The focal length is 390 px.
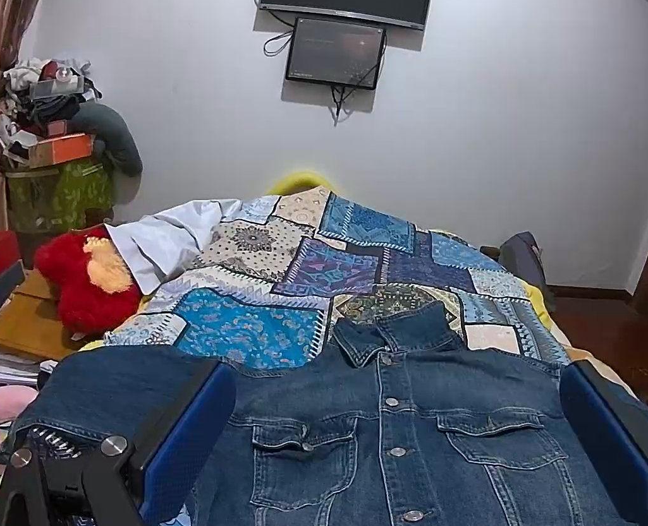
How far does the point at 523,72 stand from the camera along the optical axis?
1.569 metres

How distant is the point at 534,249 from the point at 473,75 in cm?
93.9

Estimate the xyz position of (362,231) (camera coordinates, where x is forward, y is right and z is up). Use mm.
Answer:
(1052, 104, 86)

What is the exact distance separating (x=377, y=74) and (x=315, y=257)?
3.440 feet

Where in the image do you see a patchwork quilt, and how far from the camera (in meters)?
(334, 263), 0.943 meters

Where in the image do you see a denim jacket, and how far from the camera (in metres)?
[397, 484], 0.318 metres

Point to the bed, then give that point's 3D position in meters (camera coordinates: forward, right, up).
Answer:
[503,310], at (0.724, 0.361, -0.100)

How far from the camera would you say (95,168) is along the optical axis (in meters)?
1.551

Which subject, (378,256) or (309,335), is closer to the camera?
(309,335)

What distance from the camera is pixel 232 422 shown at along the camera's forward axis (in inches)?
17.95

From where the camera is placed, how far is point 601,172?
69.12 inches

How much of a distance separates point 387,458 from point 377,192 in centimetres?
159.9

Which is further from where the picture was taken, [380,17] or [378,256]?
[380,17]

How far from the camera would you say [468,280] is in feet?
2.788

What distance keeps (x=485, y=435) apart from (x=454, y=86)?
1666mm

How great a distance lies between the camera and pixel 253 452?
0.423 meters

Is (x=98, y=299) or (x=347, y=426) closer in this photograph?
(x=347, y=426)

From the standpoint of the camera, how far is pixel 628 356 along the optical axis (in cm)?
150.6

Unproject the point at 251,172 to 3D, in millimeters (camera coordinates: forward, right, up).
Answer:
(1817, -356, 428)

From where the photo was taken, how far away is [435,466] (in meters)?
0.331
